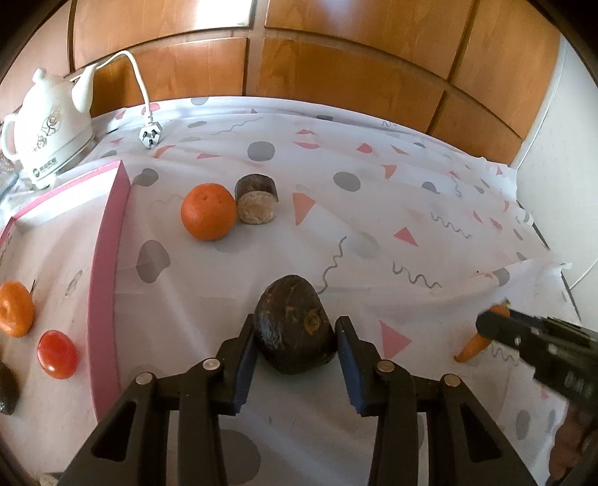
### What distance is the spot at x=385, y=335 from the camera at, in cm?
Close to 13.4 centimeters.

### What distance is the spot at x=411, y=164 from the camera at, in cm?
Close to 29.6 centimeters.

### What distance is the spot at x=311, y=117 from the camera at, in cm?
Close to 34.3 centimeters.

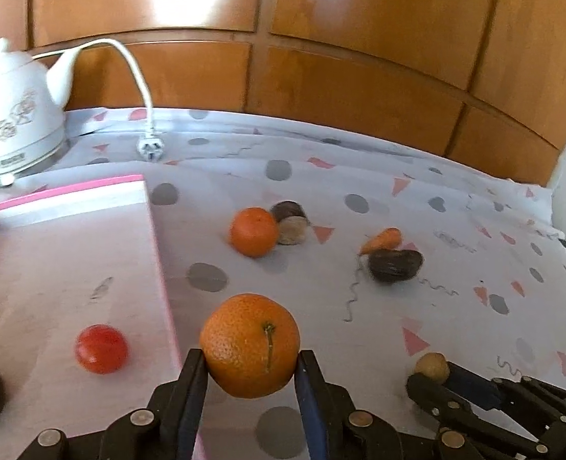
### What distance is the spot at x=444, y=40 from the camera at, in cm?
Close to 41.6 centimeters.

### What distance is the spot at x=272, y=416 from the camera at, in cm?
Close to 15.0 centimeters.

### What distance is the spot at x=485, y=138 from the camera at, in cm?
Close to 52.8 centimeters.

